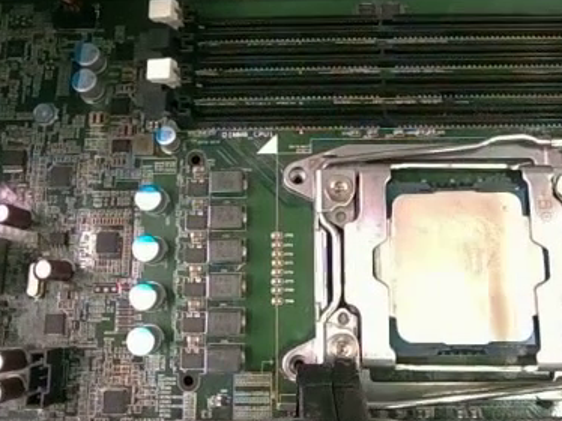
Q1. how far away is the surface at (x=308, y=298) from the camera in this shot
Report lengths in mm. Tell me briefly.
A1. Roughly 179 mm from the viewpoint.

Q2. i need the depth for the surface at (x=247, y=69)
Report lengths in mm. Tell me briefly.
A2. 191 mm from the camera.

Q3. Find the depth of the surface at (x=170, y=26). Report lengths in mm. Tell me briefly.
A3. It's about 184 mm away.

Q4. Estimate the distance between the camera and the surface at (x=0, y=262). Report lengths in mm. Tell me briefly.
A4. 182 mm.

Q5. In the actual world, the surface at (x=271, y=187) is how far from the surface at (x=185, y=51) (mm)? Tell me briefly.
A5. My estimate is 50 mm.

